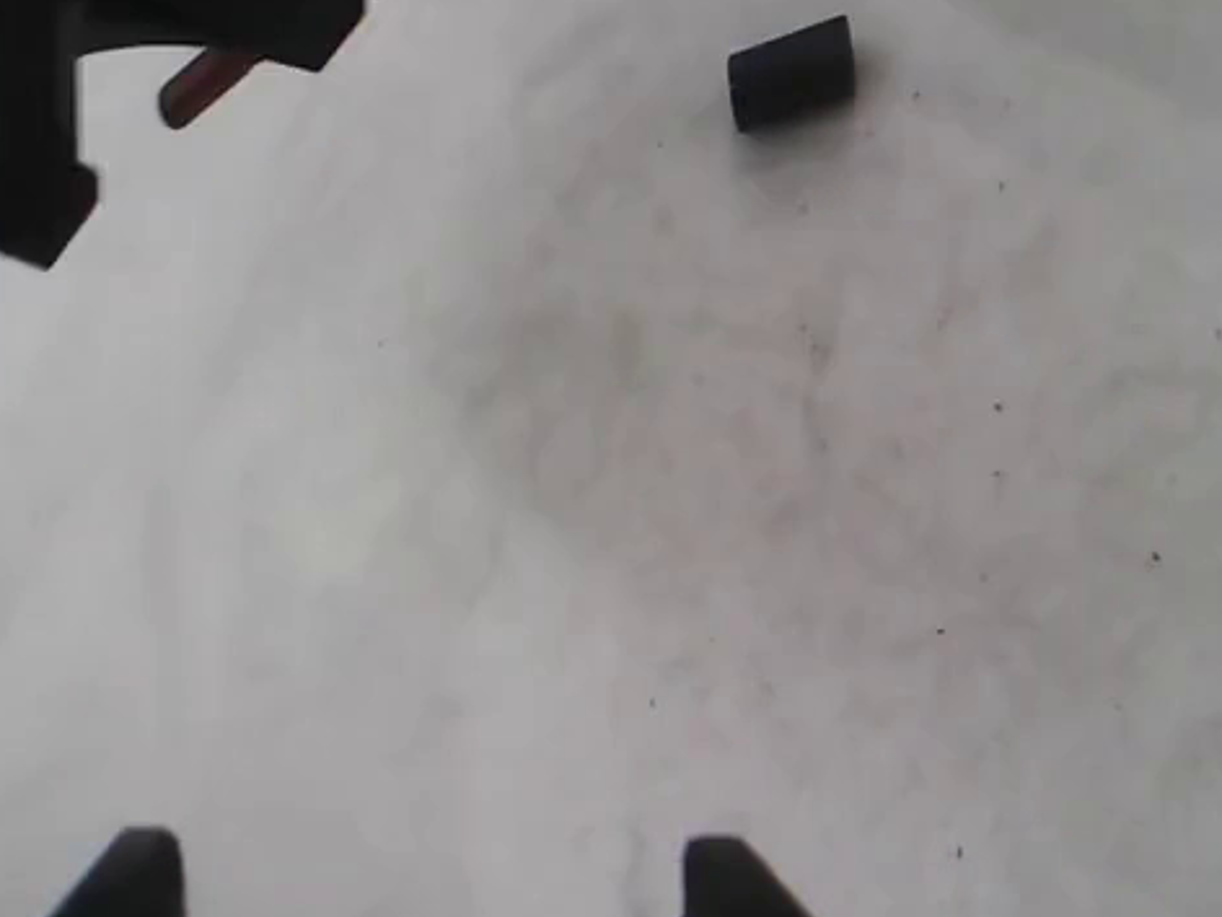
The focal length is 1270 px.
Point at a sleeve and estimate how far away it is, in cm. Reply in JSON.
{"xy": [793, 71], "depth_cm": 32.6}
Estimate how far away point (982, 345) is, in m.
0.300
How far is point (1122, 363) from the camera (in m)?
0.286
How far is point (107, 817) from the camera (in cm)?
39.5
